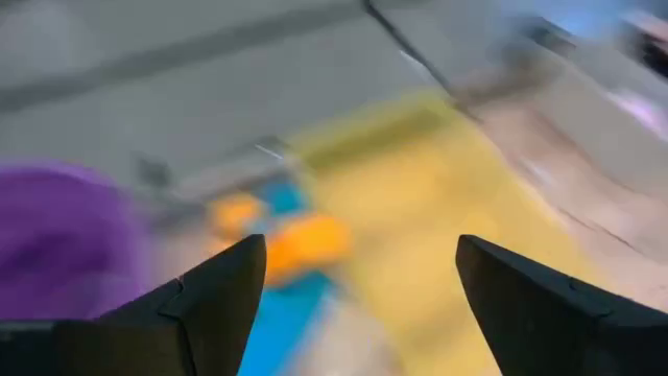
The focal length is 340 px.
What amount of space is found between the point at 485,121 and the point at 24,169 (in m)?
0.480

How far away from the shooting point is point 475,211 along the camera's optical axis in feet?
1.264

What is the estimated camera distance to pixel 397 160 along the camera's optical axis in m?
0.412

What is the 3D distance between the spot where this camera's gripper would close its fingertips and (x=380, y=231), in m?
0.260

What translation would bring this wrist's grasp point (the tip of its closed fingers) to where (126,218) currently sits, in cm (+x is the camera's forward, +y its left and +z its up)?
(10.0, 14.1, 0.2)

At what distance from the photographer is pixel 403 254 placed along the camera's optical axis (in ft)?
1.164

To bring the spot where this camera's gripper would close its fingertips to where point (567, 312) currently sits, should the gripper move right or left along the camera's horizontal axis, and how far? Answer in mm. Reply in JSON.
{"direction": "right", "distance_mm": 34}

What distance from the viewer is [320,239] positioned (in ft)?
0.883

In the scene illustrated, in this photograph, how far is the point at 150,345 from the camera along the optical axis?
49mm

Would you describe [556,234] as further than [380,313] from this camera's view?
Yes

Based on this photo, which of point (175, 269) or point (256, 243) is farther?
point (175, 269)

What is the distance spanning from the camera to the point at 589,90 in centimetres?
40.0

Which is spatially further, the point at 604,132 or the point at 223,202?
the point at 604,132

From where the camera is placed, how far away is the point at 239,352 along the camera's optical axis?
0.084 meters

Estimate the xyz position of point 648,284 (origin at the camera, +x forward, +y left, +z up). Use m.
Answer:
(0.359, -0.335, -0.100)

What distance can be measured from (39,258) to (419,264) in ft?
1.111

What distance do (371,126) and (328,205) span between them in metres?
0.103

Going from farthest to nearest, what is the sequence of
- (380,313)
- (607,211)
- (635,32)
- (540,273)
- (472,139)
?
(635,32) > (607,211) > (472,139) > (380,313) > (540,273)

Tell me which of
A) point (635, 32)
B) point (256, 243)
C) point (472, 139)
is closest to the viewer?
point (256, 243)

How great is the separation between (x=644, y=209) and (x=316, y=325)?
1.379 feet

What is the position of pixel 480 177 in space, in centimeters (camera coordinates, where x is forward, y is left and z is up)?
(37.2, -15.9, 1.6)

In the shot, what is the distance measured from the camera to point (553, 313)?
0.067 meters

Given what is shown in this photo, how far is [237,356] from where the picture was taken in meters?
0.083

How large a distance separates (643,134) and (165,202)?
0.515 metres

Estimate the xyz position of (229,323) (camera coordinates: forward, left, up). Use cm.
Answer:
(7.7, 2.4, -3.0)

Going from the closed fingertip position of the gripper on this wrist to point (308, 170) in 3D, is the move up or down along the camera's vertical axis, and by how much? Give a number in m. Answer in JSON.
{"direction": "up", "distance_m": 0.042}

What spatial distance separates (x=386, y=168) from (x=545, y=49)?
280mm
